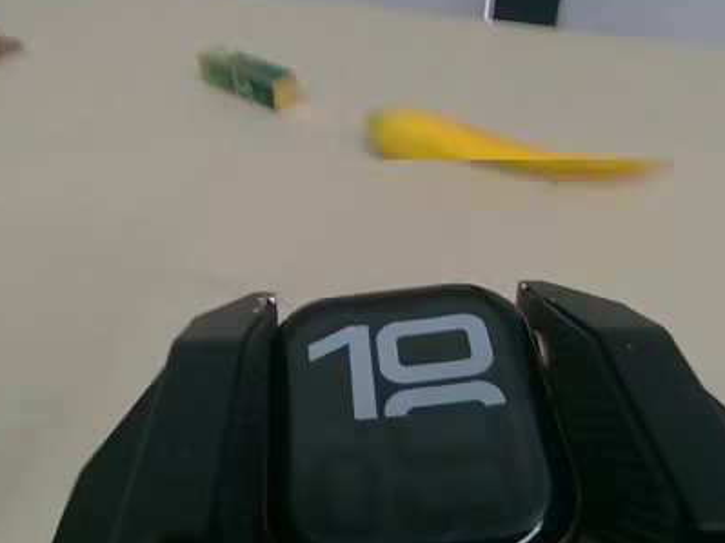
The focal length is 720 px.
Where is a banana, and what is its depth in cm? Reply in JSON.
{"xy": [411, 135], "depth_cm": 39.3}
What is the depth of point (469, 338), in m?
0.088
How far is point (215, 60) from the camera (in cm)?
48.4
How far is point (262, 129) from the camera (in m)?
0.449
